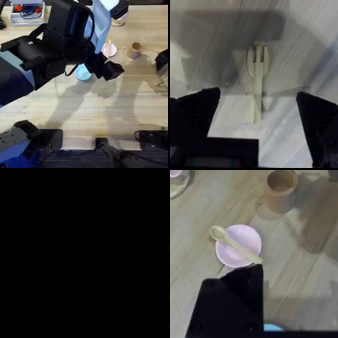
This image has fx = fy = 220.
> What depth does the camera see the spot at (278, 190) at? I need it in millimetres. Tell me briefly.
The range from the camera to the spot at (278, 190) is 393 mm.
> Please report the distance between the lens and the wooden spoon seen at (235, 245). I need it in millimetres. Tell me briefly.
The camera sees the wooden spoon seen at (235, 245) at a depth of 372 mm.
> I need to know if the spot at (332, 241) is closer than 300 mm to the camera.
no
